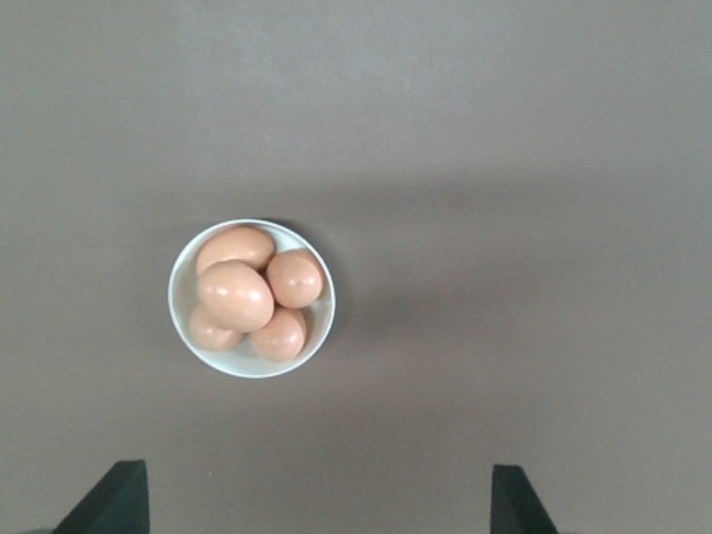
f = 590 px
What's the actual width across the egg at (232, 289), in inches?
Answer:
Just about 2.2 inches.
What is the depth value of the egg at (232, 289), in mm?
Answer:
395 millimeters, roughly.
